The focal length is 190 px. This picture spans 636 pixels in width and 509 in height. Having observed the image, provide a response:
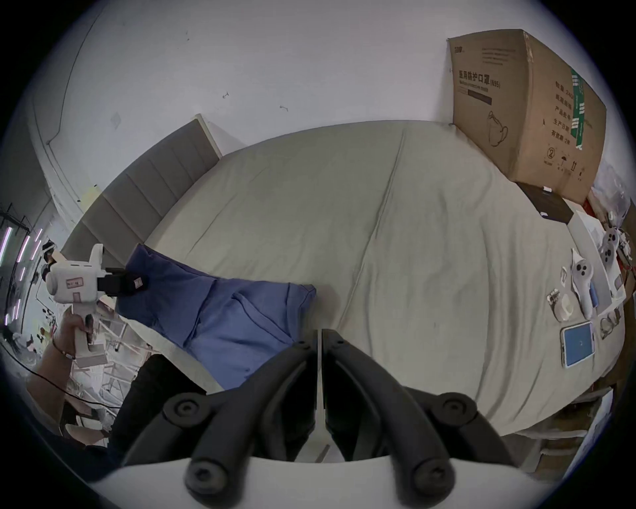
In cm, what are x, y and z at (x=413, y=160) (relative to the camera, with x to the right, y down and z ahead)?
(28.7, -28.1, 47.1)

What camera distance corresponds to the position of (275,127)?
0.948 metres

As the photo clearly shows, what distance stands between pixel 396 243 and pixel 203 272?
0.425 m

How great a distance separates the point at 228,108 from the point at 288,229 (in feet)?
3.593

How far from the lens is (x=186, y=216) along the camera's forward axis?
25.45 inches

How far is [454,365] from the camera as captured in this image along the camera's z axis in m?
0.174

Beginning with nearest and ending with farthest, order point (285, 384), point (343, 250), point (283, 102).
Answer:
point (285, 384) < point (343, 250) < point (283, 102)

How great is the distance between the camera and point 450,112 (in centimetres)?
63.5

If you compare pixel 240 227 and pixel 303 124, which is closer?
pixel 240 227

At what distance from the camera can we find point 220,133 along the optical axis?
100.7 cm

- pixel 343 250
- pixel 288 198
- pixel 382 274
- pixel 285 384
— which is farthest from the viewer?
pixel 288 198

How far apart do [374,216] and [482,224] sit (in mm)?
236

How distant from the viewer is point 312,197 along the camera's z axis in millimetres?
457

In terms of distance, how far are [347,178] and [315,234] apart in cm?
20.7

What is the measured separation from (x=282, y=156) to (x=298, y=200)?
1.280ft

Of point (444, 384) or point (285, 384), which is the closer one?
point (285, 384)

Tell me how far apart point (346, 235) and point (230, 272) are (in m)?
0.253

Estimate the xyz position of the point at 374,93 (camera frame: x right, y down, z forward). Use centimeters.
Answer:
(28.8, -81.5, 69.1)

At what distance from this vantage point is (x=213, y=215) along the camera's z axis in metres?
0.554

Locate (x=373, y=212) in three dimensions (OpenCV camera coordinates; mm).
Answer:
(114, -87, 372)

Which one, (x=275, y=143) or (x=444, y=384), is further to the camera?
(x=275, y=143)

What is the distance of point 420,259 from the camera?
11.12 inches

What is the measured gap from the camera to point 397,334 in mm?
225
